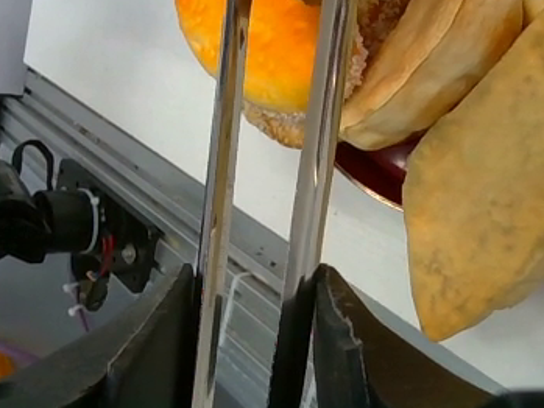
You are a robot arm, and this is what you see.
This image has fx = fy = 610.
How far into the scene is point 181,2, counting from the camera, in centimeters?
approx. 29.9 centimeters
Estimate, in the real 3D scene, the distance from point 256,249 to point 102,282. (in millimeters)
approx. 235 millimeters
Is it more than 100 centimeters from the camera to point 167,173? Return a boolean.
false
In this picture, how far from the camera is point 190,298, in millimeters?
approx. 127 millimeters
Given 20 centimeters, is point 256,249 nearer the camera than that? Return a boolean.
false
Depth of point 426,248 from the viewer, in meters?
approx. 0.273 meters
